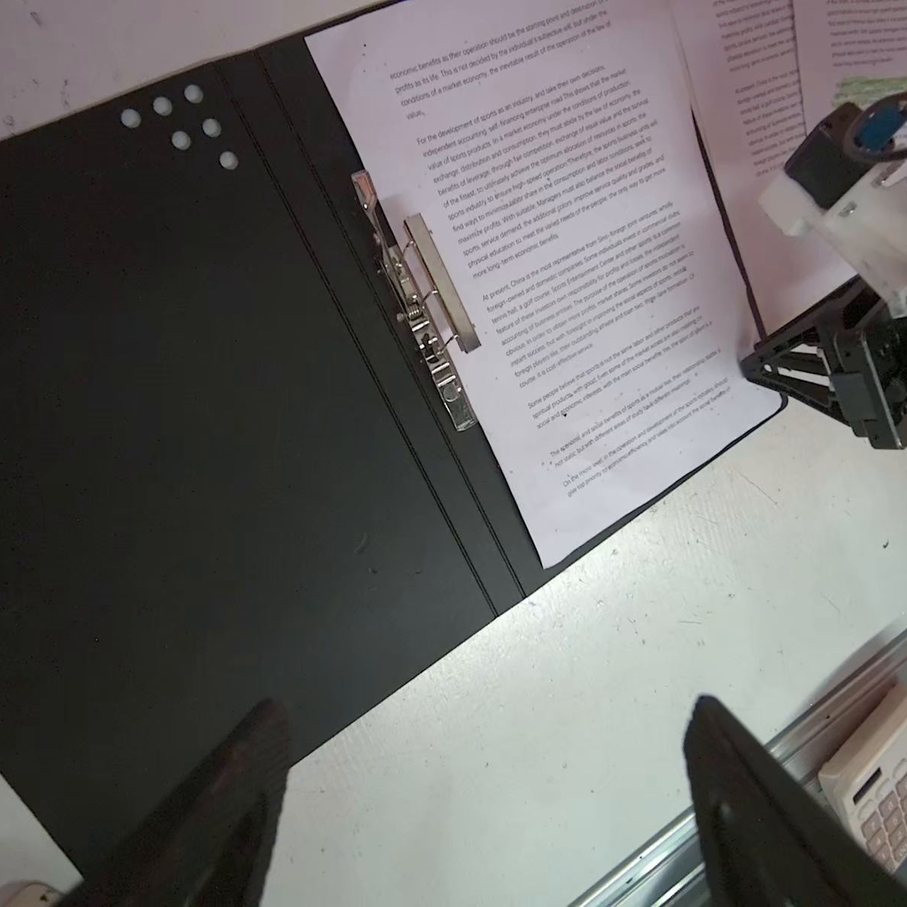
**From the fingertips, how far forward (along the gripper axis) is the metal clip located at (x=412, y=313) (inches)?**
8.5

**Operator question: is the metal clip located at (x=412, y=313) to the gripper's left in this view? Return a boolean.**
true

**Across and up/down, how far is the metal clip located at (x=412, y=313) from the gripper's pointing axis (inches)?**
left 1.3; up 1.0

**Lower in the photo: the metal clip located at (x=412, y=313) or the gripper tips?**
the gripper tips

